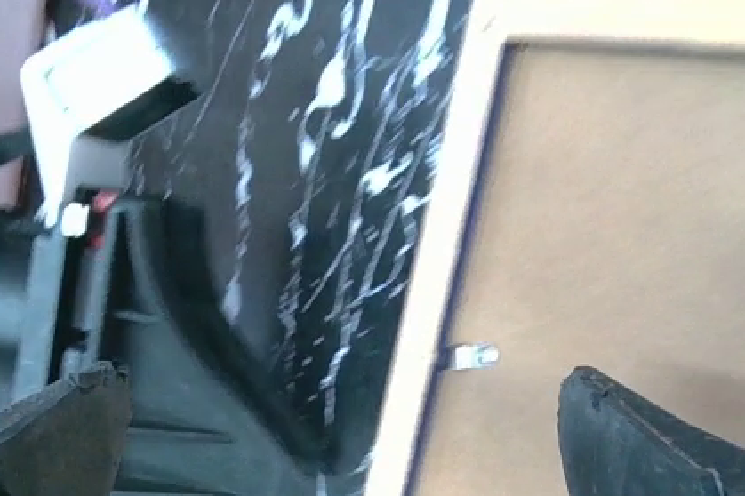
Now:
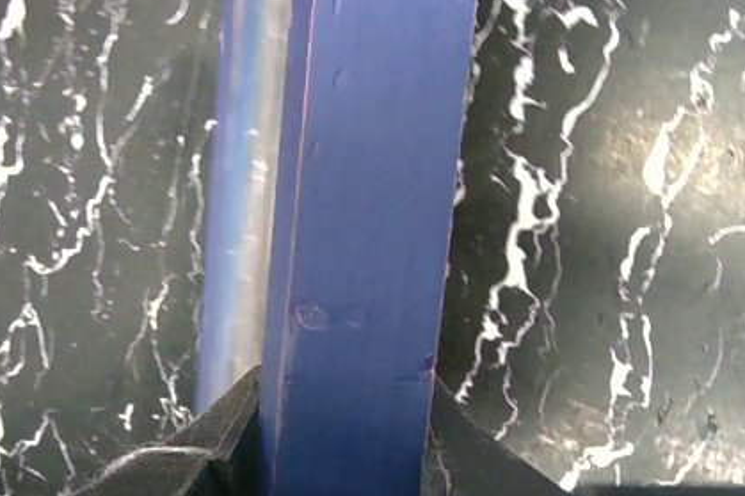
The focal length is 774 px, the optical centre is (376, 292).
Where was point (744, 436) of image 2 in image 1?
out of view
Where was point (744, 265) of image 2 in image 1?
out of view
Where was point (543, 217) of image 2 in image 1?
out of view
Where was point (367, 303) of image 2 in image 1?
moved
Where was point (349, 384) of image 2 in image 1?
moved
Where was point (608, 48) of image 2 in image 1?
out of view
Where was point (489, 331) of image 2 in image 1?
out of view
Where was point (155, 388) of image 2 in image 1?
out of view
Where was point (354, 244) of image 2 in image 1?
moved
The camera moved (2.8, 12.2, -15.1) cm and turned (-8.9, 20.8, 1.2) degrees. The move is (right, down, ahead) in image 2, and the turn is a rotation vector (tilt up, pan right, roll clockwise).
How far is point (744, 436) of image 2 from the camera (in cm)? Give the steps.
Same point in image 1: out of view, so can't triangulate
Depth ≈ 35.4 cm
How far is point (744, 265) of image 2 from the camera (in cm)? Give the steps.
Same point in image 1: out of view, so can't triangulate
Depth ≈ 34.6 cm
